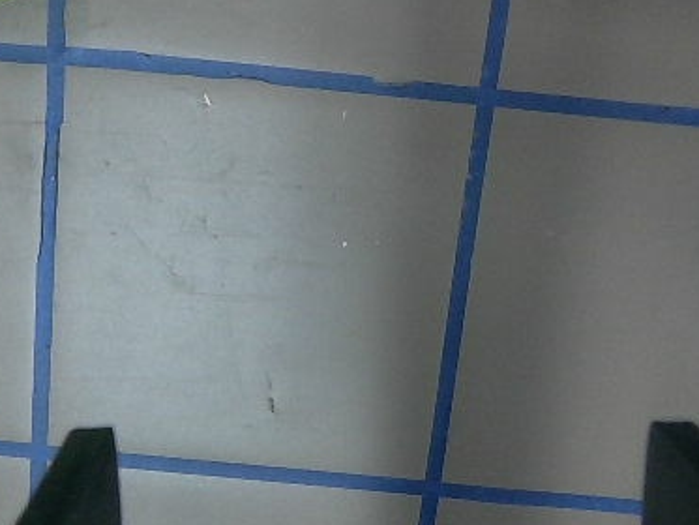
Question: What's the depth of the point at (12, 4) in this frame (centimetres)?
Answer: 46.4 cm.

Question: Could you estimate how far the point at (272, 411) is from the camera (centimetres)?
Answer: 52.6 cm.

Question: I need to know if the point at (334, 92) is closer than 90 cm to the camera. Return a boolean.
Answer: True

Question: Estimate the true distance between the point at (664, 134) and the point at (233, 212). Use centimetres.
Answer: 24.5 cm.

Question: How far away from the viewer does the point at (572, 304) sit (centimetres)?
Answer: 51.6 cm.

